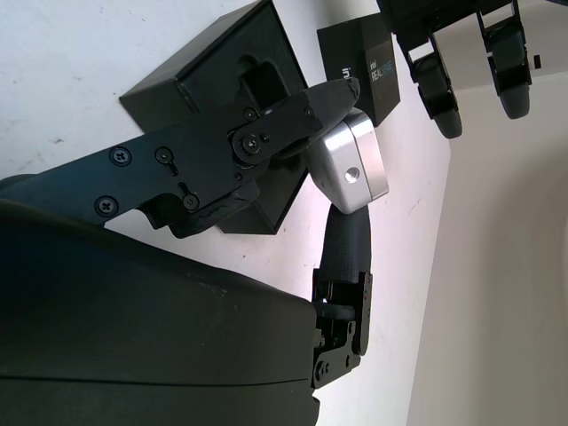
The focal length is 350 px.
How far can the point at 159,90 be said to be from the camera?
136 millimetres

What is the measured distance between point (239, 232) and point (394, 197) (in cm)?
34.1

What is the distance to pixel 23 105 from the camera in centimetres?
11.9

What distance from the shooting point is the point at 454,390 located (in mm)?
607

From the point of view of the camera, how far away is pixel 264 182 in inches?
6.52

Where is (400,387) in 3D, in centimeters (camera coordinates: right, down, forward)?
(16.1, 25.6, 51.1)

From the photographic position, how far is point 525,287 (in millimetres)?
662

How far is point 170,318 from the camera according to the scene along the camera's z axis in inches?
2.41

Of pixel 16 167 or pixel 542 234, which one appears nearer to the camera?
pixel 16 167

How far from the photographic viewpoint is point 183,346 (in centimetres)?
6.3

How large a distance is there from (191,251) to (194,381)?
0.117 metres

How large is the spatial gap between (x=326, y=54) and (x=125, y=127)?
205mm

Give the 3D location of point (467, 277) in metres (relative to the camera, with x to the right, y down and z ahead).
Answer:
(0.362, 0.131, 0.714)

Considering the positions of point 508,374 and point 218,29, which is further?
point 508,374

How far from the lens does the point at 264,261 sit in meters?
0.227

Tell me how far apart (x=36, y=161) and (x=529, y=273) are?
79.3 cm

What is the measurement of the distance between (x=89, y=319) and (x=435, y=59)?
0.938 ft

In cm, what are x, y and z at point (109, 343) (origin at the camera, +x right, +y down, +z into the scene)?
(-2.8, 2.0, 5.3)

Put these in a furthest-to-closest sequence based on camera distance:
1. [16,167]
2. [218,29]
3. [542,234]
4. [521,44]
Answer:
[542,234], [521,44], [218,29], [16,167]

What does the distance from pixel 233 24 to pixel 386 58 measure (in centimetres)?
21.3

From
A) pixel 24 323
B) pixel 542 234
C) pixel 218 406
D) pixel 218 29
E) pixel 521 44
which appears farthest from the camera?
pixel 542 234

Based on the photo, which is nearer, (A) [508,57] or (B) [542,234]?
(A) [508,57]

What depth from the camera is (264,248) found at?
0.226 m
